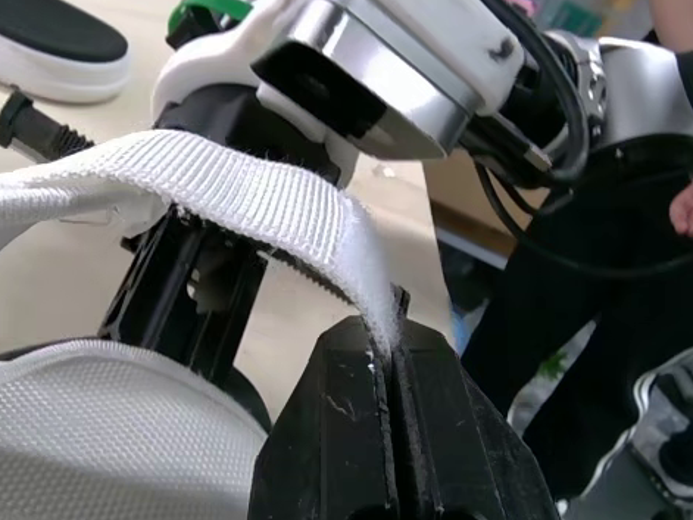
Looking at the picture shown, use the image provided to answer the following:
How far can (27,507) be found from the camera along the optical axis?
2.99 inches

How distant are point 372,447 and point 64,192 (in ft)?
0.17

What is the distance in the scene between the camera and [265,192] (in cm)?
8.5

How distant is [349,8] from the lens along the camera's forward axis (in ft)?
0.34

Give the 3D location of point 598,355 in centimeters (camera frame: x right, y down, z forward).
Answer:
(38.3, 14.7, 89.0)

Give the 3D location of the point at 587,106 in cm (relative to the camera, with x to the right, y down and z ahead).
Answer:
(11.4, -7.2, 28.2)

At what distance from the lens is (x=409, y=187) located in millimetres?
446

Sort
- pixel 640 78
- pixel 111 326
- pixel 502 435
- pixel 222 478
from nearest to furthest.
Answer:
1. pixel 502 435
2. pixel 222 478
3. pixel 111 326
4. pixel 640 78

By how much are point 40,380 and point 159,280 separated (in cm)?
4.9

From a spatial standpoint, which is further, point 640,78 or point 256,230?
point 640,78

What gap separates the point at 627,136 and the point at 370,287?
9.74 inches

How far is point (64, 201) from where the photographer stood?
73mm

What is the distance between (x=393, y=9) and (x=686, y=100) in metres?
0.24

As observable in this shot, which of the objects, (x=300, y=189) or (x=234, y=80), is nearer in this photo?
(x=300, y=189)

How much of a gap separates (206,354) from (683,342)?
853 millimetres

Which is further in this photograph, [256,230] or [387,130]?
[387,130]

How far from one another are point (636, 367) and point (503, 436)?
0.90m

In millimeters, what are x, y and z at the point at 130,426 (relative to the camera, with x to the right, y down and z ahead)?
(-35, 27, 91)

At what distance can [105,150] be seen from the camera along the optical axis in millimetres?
77

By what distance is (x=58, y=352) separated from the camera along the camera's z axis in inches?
3.76

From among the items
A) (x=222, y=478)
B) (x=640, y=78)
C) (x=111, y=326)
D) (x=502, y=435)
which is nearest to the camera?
(x=502, y=435)

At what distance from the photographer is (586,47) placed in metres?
0.29

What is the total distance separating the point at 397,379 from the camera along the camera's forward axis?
0.239ft
